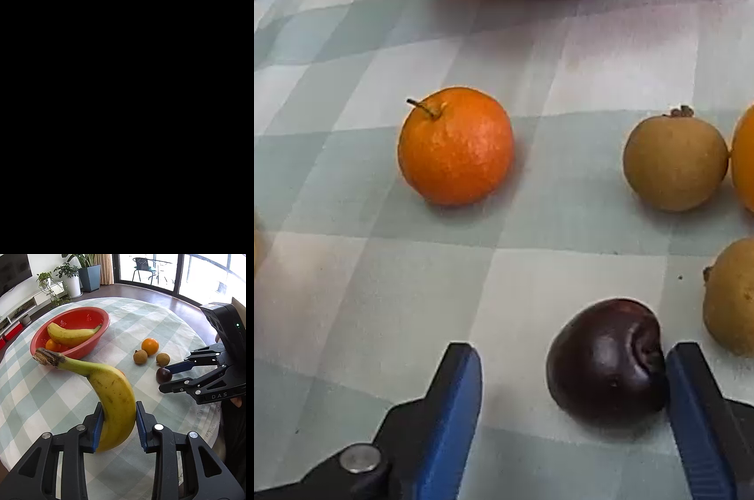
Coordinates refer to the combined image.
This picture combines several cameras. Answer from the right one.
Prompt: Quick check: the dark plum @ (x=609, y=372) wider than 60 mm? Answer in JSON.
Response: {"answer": false}

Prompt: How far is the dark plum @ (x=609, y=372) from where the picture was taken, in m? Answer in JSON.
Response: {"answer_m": 0.110}

